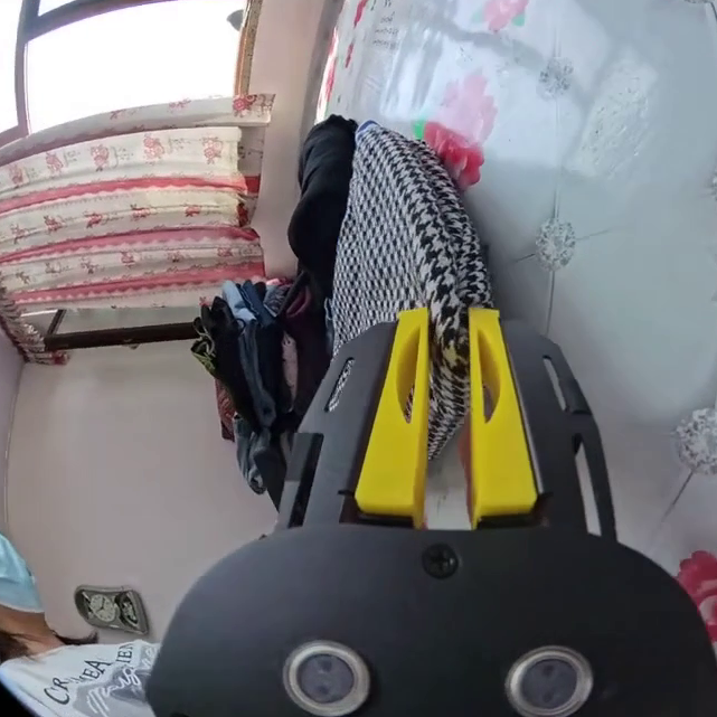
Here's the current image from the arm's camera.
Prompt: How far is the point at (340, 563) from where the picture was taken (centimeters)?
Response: 5.1 cm.

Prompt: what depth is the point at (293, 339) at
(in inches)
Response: 36.6 in.

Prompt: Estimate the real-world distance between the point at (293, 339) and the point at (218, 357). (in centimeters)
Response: 22.3 cm.

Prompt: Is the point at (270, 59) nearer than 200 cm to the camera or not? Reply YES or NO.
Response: YES.

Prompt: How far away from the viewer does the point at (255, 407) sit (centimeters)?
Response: 95.1 cm.

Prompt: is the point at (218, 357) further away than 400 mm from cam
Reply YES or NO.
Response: YES.

